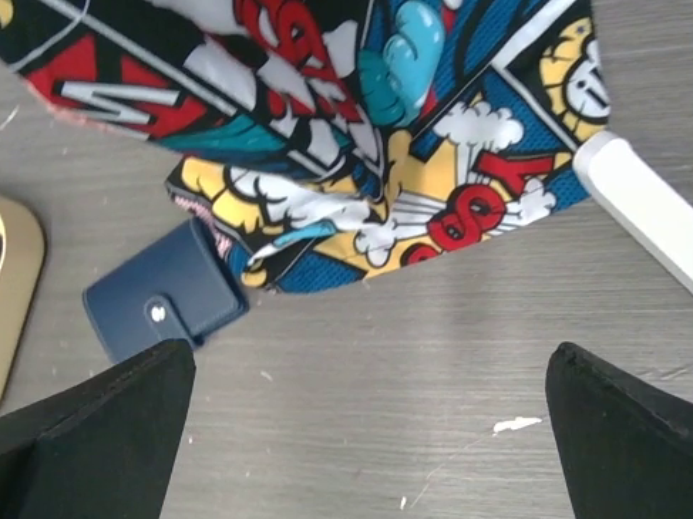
1. How far does the hand need to go straight ahead to be even with the comic-print garment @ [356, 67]?
Counting only the direction the gripper points, the comic-print garment is ahead of the jaw tips by 23.3cm.
2. If the jaws kept going straight ahead, would they pass within 3.6cm of the comic-print garment?
no
